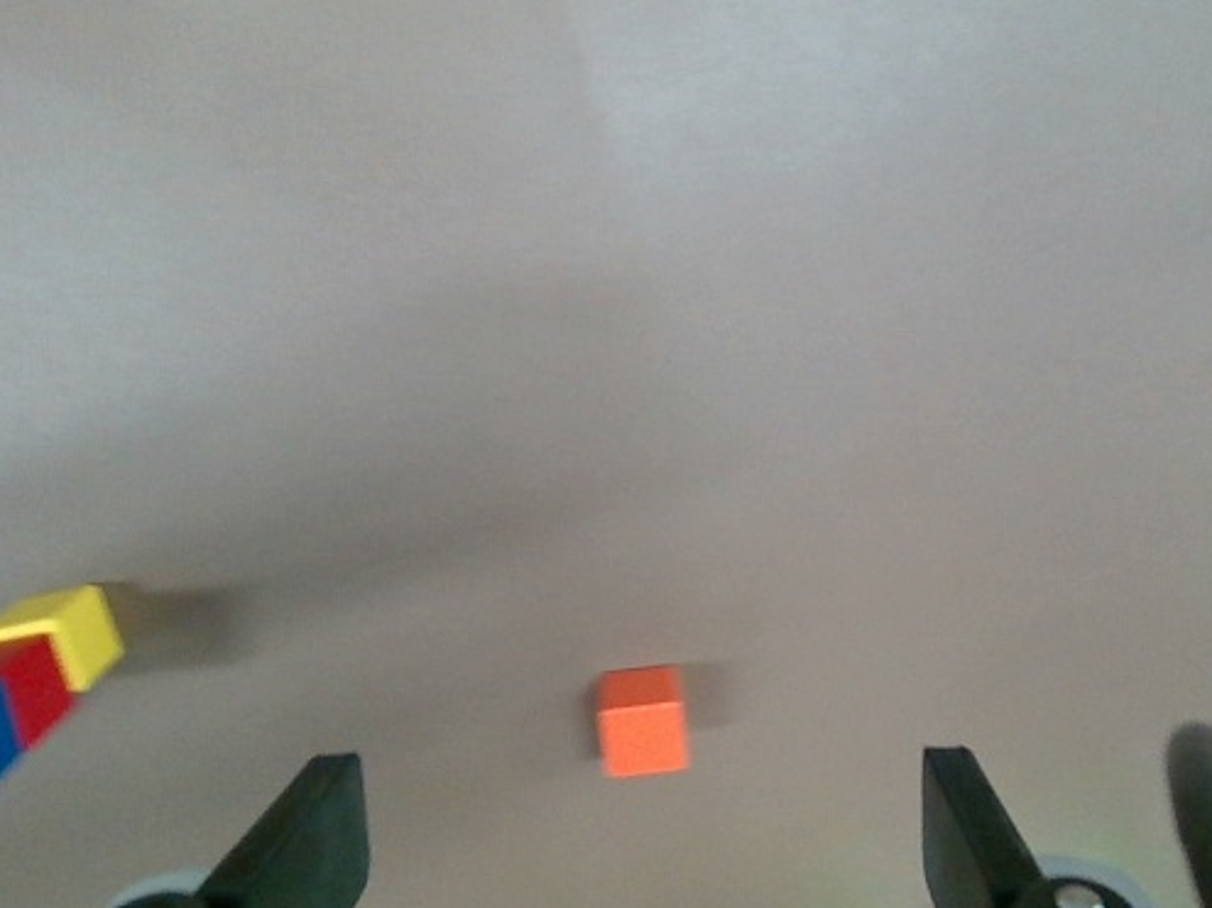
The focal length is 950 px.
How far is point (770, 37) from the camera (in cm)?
55.0
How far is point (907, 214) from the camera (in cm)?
58.4
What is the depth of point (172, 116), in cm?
53.2
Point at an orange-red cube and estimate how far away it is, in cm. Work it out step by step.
Position in the image: (642, 733)
Edges: (635, 668), (647, 775)
Apparent span = √((647 - 635)² + (775 - 668)²) = 108 px
Real span ≈ 6.9 cm
Distance = focal length × real span / apparent span = 950 × 6.9 / 108 = 60.7 cm
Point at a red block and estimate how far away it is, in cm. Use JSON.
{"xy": [23, 666], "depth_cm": 52.0}
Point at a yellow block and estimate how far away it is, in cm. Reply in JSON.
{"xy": [72, 617], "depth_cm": 56.0}
